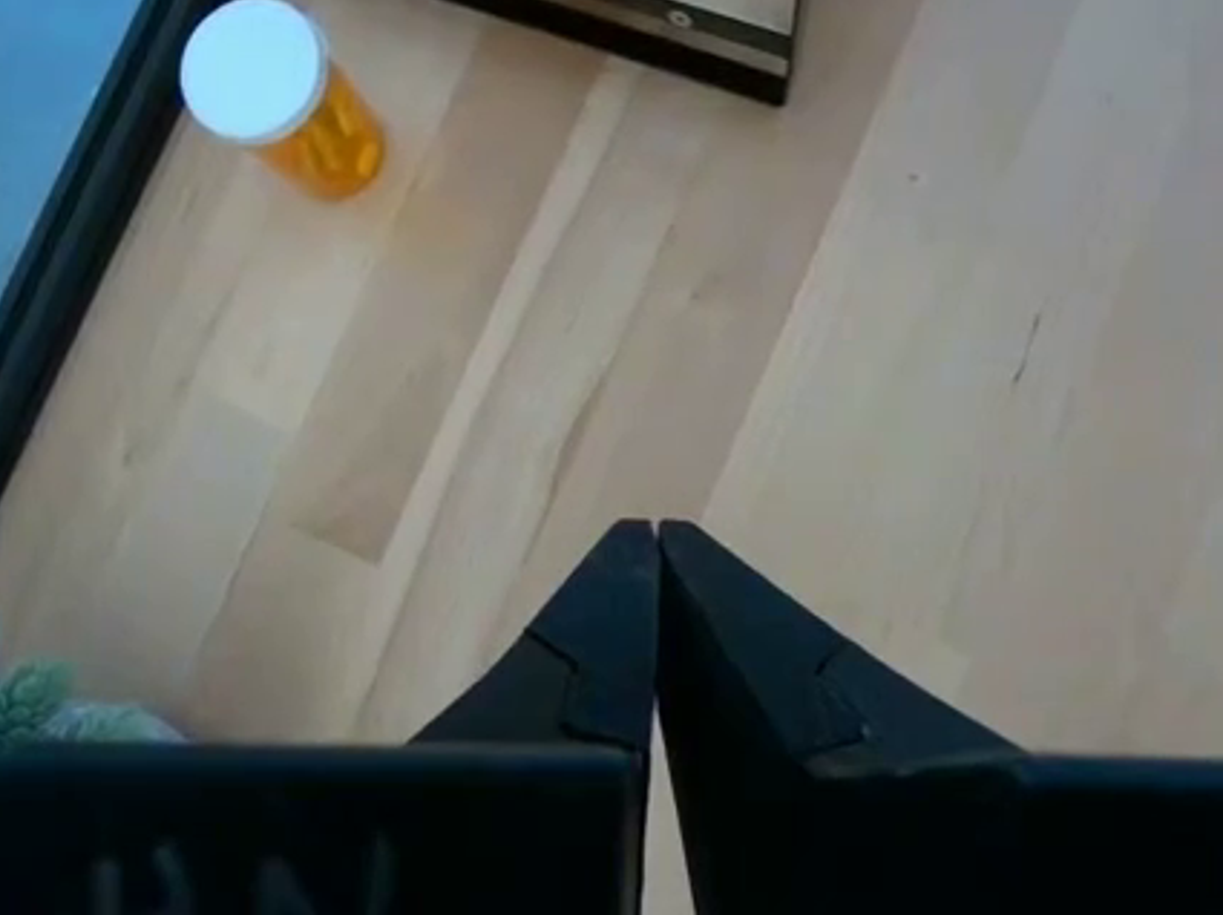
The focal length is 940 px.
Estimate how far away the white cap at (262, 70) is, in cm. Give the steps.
Real span ≈ 4.5 cm
Endpoints: (182, 70), (326, 70)
Span in the image = 326 - 182 = 144 px
Distance from the camera = focal length * real span / span in the image = 940 * 4.5 / 144 = 29.4 cm
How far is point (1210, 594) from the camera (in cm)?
28.0
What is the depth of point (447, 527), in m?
0.32
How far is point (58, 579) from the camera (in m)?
0.34
